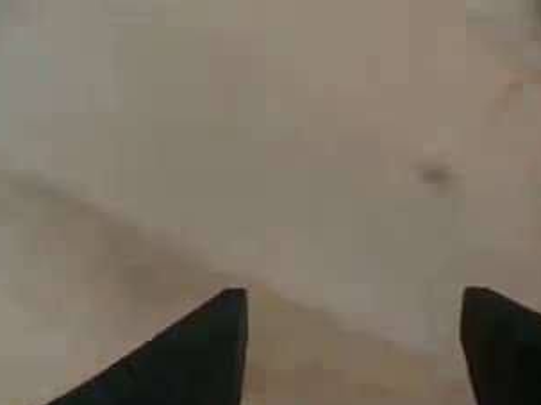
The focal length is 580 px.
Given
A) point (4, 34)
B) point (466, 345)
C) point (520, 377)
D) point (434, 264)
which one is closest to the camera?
point (520, 377)

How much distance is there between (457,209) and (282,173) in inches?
1.97

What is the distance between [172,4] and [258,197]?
52 mm

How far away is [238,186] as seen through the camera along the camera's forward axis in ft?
0.50

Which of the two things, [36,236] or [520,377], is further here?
[36,236]

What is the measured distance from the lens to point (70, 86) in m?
0.14

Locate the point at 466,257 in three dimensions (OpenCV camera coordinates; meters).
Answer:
(0.056, 0.016, 0.162)

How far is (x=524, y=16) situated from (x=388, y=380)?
10.8 cm

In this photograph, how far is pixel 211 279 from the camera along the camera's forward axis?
15.6 cm

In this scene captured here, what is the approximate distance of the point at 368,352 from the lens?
165 millimetres

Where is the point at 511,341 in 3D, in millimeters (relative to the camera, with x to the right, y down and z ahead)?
(35, 20, 83)

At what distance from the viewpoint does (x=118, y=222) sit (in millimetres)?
151

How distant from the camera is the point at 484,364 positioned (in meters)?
0.09

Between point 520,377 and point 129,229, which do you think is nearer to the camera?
point 520,377

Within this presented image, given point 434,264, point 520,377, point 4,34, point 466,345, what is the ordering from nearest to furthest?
point 520,377 < point 466,345 < point 4,34 < point 434,264

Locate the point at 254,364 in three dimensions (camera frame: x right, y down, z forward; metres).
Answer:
(-0.004, 0.046, 0.162)

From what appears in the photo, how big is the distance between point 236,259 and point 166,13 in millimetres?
65

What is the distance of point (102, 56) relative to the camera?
0.468 feet

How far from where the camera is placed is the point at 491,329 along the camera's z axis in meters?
0.09

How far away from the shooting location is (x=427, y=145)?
15.4cm

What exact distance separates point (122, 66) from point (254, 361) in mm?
86

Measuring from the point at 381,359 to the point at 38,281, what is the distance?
3.79 inches
